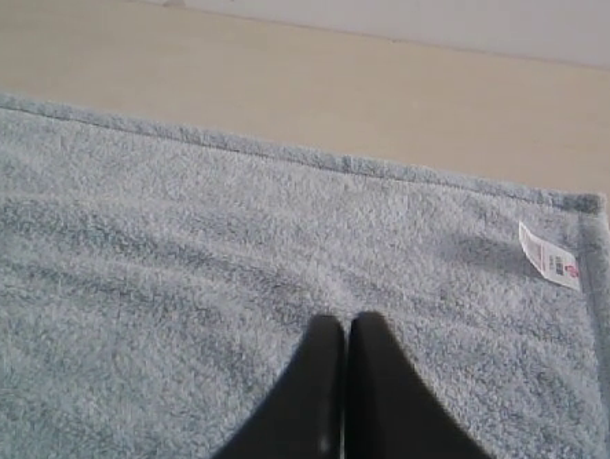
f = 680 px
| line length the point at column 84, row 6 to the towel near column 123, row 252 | 0.369 meters. |
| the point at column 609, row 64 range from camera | 0.641 meters. |
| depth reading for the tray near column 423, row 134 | No tray in this image. |
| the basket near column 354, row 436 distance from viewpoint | Not in frame. |
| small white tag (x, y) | column 548, row 255 |
